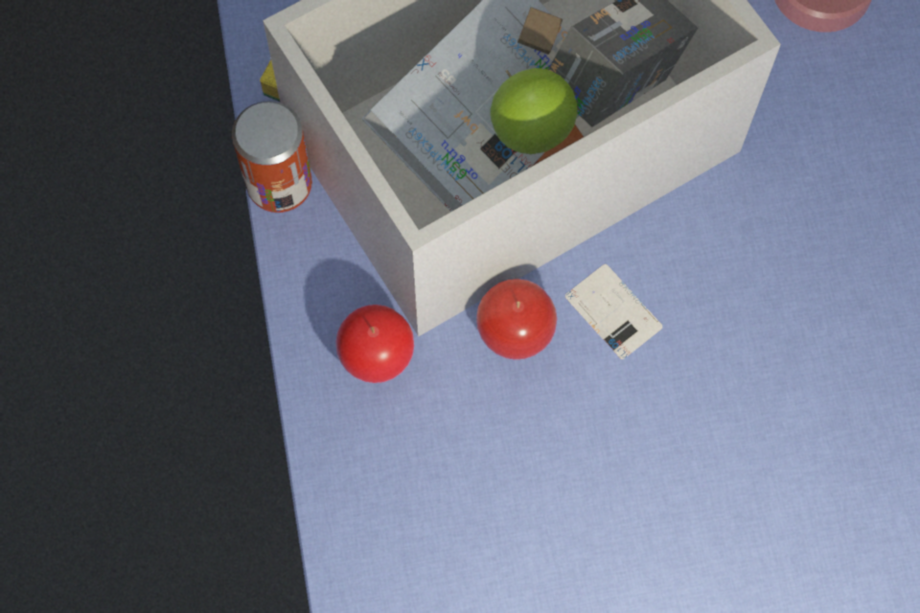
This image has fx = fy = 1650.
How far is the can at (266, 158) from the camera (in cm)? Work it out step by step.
Real size ≈ 6.4 cm
Endpoints: (239, 165), (305, 148)
Size in pixels = sqrt((305 - 239)^2 + (165 - 148)^2) = 68 px
Distance from the camera = focal length * real size / size in pixels = 1650 * 6.4 / 68 = 155.3 cm
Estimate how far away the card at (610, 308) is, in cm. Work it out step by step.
Real size ≈ 8.4 cm
Endpoints: (585, 280), (642, 343)
Size in pixels = sqrt((642 - 585)^2 + (343 - 280)^2) = 85 px
Distance from the camera = focal length * real size / size in pixels = 1650 * 8.4 / 85 = 163.1 cm
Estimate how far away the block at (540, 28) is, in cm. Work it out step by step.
Real size ≈ 3.4 cm
Endpoints: (533, 48), (546, 13)
Size in pixels = sqrt((546 - 533)^2 + (48 - 13)^2) = 37 px
Distance from the camera = focal length * real size / size in pixels = 1650 * 3.4 / 37 = 151.6 cm
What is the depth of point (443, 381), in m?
1.582
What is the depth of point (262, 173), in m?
1.551
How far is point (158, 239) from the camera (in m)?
2.509
